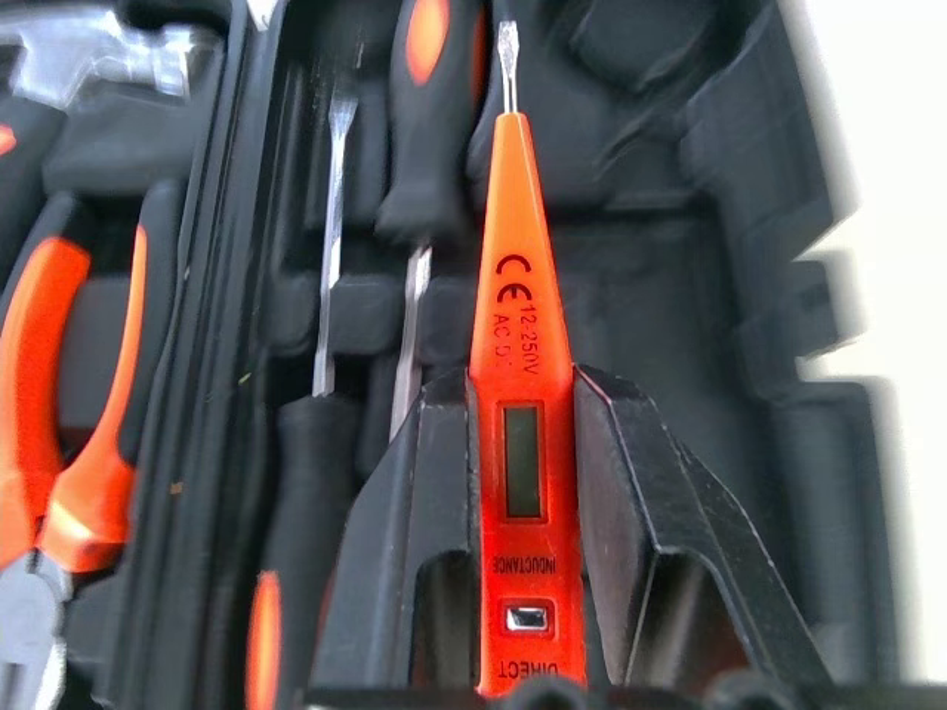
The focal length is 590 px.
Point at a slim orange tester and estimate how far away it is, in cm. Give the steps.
Location: (508, 265)
Edges: (469, 362), (571, 357)
Size in the image = sqrt((571 - 469)**2 + (362 - 357)**2) = 102 px
Actual size ~ 1.6 cm
Depth = focal length * actual size / size in the image = 590 * 1.6 / 102 = 9.3 cm
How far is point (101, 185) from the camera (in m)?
0.173
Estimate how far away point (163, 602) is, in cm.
13.0
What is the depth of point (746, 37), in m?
0.152
